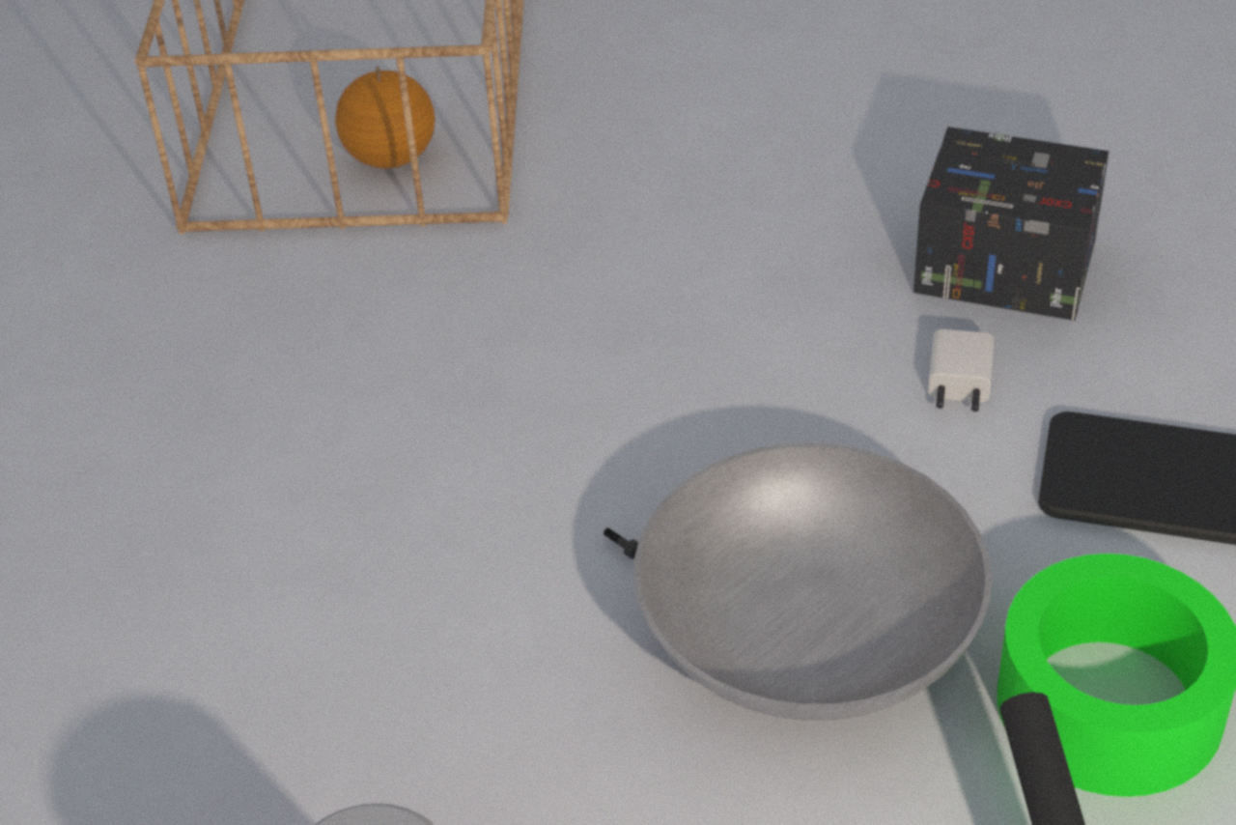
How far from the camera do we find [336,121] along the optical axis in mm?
1264

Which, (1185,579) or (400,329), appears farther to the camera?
(400,329)

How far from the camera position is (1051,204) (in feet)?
3.678

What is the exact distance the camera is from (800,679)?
3.166ft

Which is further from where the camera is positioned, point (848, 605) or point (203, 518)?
point (203, 518)

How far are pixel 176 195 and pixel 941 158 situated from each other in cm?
46.3

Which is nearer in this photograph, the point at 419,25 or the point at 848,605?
the point at 848,605

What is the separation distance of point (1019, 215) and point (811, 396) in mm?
153

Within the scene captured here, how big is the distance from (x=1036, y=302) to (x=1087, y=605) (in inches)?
9.68

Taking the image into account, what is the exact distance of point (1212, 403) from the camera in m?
1.096

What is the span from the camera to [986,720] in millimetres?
948

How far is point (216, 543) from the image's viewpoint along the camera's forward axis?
3.454ft

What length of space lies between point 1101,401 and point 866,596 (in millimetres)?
199

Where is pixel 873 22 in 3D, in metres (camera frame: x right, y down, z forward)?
(0.176, -0.269, 1.382)

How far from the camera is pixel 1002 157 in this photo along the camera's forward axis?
3.786 feet

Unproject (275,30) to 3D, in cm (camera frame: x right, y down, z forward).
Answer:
(-24.1, -26.8, 140.8)

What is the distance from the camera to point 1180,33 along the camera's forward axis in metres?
1.356
